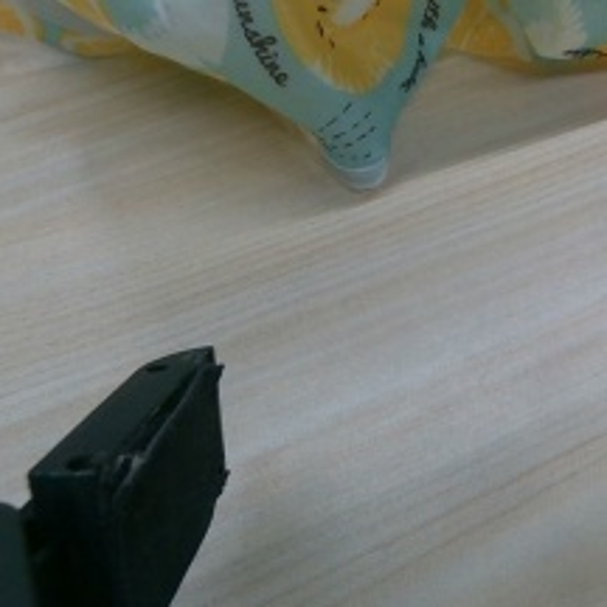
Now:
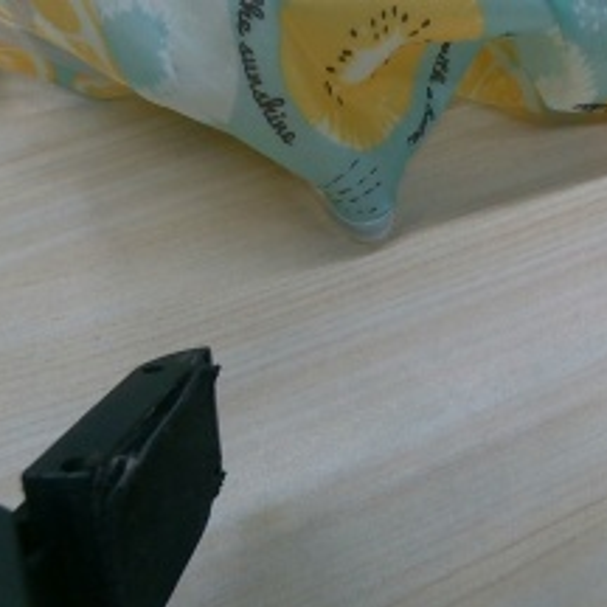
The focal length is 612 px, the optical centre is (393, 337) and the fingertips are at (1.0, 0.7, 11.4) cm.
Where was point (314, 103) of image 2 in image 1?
[306, 42]
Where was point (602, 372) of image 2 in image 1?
[600, 313]
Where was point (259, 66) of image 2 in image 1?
[251, 3]
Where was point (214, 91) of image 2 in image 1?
[205, 31]
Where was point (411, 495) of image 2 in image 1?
[411, 437]
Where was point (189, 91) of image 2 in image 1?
[180, 32]
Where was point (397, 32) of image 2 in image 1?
out of view
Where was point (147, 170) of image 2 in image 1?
[139, 126]
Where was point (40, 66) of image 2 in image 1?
[27, 23]
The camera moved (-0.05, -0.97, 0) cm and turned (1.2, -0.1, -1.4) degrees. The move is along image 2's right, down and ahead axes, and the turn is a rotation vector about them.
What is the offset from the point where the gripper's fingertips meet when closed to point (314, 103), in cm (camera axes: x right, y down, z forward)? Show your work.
In image 1: (306, 42)
Lens distortion: small
With the camera's turn undone = (306, 42) rotated by (-1.2, 0.1, 1.4) degrees = (315, 56)
Disparity in y = 56 − 103 = -47 px
Pixels from centre = 56 − 337 = -281 px
Depth = (focal length × move down − pixels from centre × move ahead) ÷ disparity = (612 × (-0.97) − (-281) × 0) ÷ (-47) = (-593.64 − 0) ÷ (-47) = -593.64 ÷ (-47) = 12.6 cm
Right of the camera = (x − centre x) × depth ÷ focal length = (314 − 393) × 12.6 ÷ 612 = -1.6 cm
Down from the camera = (y − centre y) × depth ÷ focal length = (103 − 337) × 12.6 ÷ 612 = -4.8 cm
Offset = (right, down, depth) − fingertips = (-1.6, -4.8, 12.6) − (1.0, 0.7, 11.4) = (-2.6, -5.5, 1.2) cm
Between the fingers? no
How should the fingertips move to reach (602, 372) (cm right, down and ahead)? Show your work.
In image 1: (600, 313)
Lens distortion: small
With the camera's turn undone = (600, 313) rotated by (-1.2, 0.1, 1.4) degrees = (601, 331)
Disparity in y = 331 − 372 = -41 px
Pixels from centre = 331 − 337 = -6 px
Depth = (focal length × move down − pixels from centre × move ahead) ÷ disparity = (612 × (-0.97) − (-6) × 0) ÷ (-41) = (-593.64 − 0) ÷ (-41) = -593.64 ÷ (-41) = 14.5 cm
Right of the camera = (x − centre x) × depth ÷ focal length = (602 − 393) × 14.5 ÷ 612 = 5.0 cm
Down from the camera = (y − centre y) × depth ÷ focal length = (372 − 337) × 14.5 ÷ 612 = 0.8 cm
Offset = (right, down, depth) − fingertips = (5.0, 0.8, 14.5) − (1.0, 0.7, 11.4) = (4.0, 0.1, 3.1) cm
Between the fingers? no
